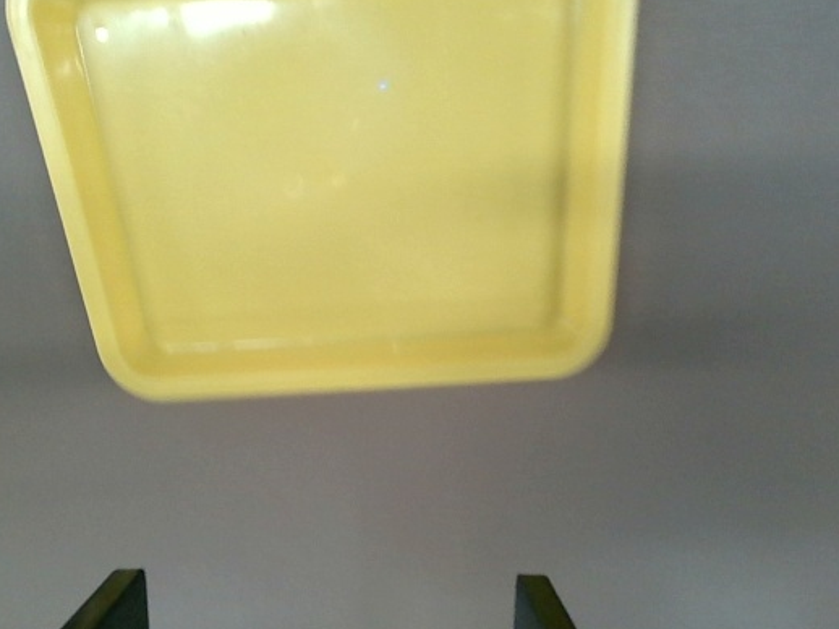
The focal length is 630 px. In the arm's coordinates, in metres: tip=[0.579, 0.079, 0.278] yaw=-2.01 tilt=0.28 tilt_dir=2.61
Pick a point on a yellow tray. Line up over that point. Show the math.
Yellow tray: pixel (334, 187)
Where the gripper would land: (368, 285)
Offset right in the picture ~ -0.021 m
Offset up in the picture ~ 0.065 m
Picture right, in the arm's axes = (cos(yaw), sin(yaw)) = (cos(-2.01), sin(-2.01)) = (-0.425, -0.905)
Picture up, in the arm's axes = (-sin(yaw), cos(yaw)) = (0.905, -0.425)
Move = offset right * picture right + offset up * picture up = -0.021 * (-0.425, -0.905) + 0.065 * (0.905, -0.425) = (0.068, -0.009) m
Goal = tip + move = (0.579, 0.079) + (0.068, -0.009) = (0.647, 0.070) m
Distance to move = sqrt(0.068**2 + (-0.009)**2) = 0.069 m
Lined up before moving (within 0.02 m)? 0.069 >= 0.02, so no
